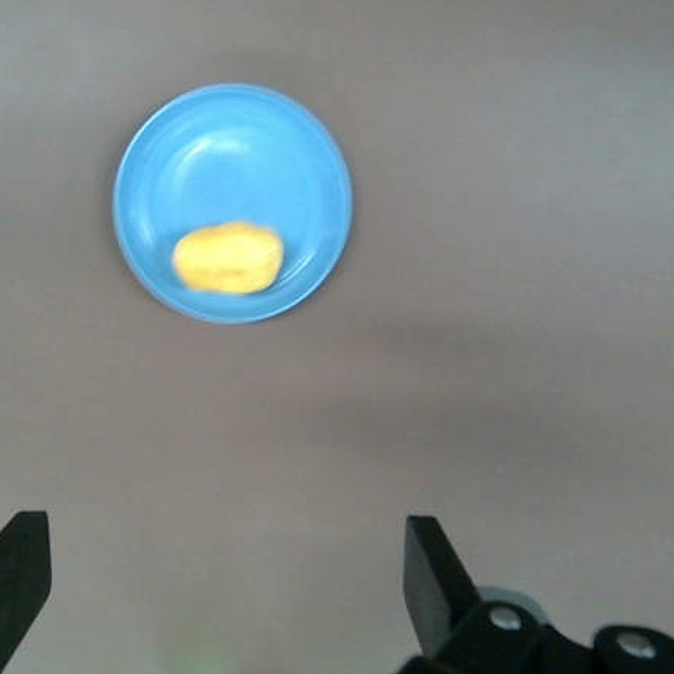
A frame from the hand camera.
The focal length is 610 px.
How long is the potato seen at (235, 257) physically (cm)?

approx. 9.0 centimeters

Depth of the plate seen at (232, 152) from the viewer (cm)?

approx. 51.7 centimeters

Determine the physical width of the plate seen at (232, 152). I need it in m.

approx. 0.200 meters

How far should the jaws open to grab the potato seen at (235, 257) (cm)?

approx. 5.8 centimeters

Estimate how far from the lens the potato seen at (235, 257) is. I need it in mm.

approx. 491 millimeters

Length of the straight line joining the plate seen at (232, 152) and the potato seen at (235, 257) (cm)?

approx. 9.5 centimeters

